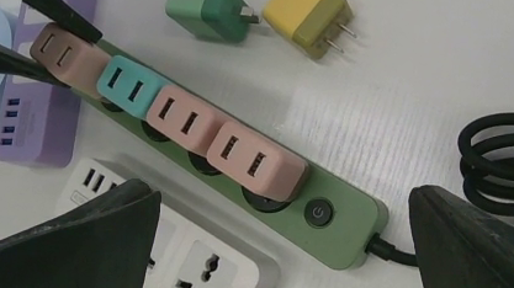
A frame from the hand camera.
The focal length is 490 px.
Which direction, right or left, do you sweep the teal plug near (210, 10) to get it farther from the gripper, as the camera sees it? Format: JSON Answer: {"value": "left"}
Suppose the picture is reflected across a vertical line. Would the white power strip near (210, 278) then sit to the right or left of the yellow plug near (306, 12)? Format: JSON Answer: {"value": "right"}
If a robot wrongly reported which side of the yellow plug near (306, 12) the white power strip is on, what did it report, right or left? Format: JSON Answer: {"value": "right"}
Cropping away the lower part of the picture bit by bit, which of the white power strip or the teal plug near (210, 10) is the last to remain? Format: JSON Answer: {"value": "the teal plug"}
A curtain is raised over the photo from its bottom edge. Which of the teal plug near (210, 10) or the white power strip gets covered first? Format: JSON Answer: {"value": "the white power strip"}
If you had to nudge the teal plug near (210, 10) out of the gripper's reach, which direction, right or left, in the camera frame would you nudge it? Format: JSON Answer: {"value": "left"}
